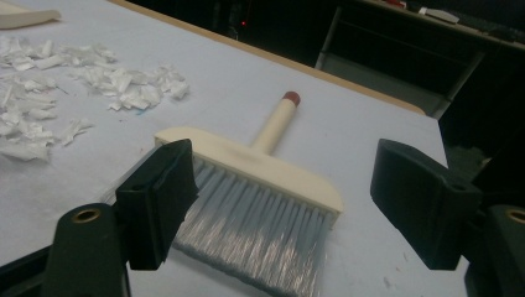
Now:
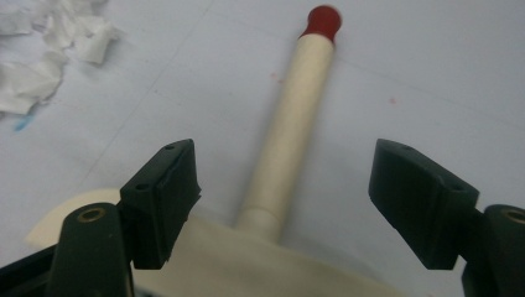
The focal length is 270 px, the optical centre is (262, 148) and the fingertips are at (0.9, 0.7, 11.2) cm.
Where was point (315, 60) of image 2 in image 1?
[286, 109]
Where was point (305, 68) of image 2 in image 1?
[281, 111]
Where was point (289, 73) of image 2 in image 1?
[272, 113]
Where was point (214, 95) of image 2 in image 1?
[234, 118]
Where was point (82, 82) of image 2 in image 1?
[169, 104]
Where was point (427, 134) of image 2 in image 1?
[341, 151]
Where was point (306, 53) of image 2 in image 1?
[282, 106]
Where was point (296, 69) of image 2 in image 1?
[277, 111]
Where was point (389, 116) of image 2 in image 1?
[321, 142]
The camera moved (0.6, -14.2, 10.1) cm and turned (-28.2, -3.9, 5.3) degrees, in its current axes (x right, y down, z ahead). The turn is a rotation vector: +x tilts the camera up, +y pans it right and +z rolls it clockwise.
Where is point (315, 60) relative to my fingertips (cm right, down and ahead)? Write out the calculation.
In image 1: (286, 109)
Lens distortion: small
Corrected for the turn = (286, 109) rotated by (28.2, 3.9, -5.3) degrees = (301, -56)
Shift in y = -56 − 60 = -116 px
Pixels from centre = -56 − 148 = -204 px
Depth = (focal length × move down − pixels from centre × move ahead) ÷ shift = (270 × (-14.2) − (-204) × 10.1) ÷ (-116) = (-3834 − (-2060.4)) ÷ (-116) = -1773.6 ÷ (-116) = 15.3 cm
Right of the camera = (x − centre x) × depth ÷ focal length = (315 − 262) × 15.3 ÷ 270 = 3.0 cm
Down from the camera = (y − centre y) × depth ÷ focal length = (60 − 148) × 15.3 ÷ 270 = -5.0 cm
Offset = (right, down, depth) − fingertips = (3.0, -5.0, 15.3) − (0.9, 0.7, 11.2) = (2.1, -5.7, 4.1) cm
Between the fingers? no
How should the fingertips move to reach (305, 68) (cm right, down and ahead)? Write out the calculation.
In image 1: (281, 111)
Lens distortion: small
Corrected for the turn = (281, 111) rotated by (28.2, 3.9, -5.3) degrees = (295, -52)
Shift in y = -52 − 68 = -120 px
Pixels from centre = -52 − 148 = -200 px
Depth = (focal length × move down − pixels from centre × move ahead) ÷ shift = (270 × (-14.2) − (-200) × 10.1) ÷ (-120) = (-3834 − (-2020)) ÷ (-120) = -1814 ÷ (-120) = 15.1 cm
Right of the camera = (x − centre x) × depth ÷ focal length = (305 − 262) × 15.1 ÷ 270 = 2.4 cm
Down from the camera = (y − centre y) × depth ÷ focal length = (68 − 148) × 15.1 ÷ 270 = -4.5 cm
Offset = (right, down, depth) − fingertips = (2.4, -4.5, 15.1) − (0.9, 0.7, 11.2) = (1.5, -5.2, 3.9) cm
Between the fingers? no
